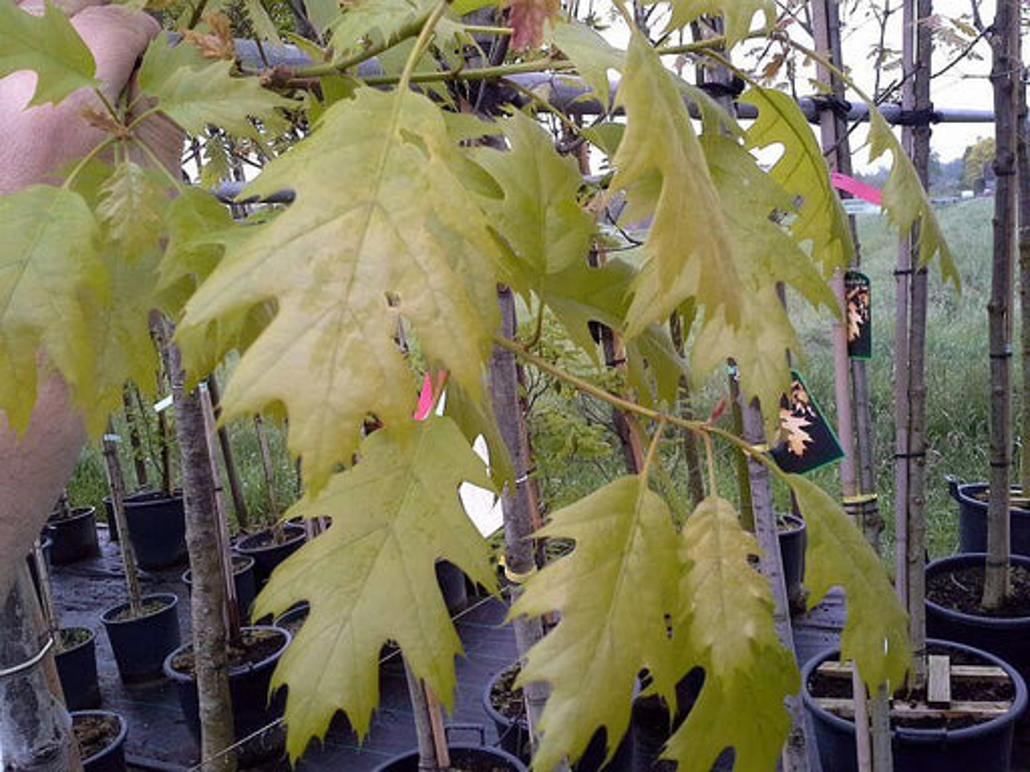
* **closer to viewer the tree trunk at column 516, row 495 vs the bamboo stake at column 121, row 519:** the tree trunk
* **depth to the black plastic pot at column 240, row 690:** 4.38 m
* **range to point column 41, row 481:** 2.30 m
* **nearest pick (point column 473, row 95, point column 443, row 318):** point column 443, row 318
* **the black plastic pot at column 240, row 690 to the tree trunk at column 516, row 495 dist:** 2.19 m
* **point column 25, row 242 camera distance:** 2.01 m
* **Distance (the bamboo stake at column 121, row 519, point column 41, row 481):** 2.69 m
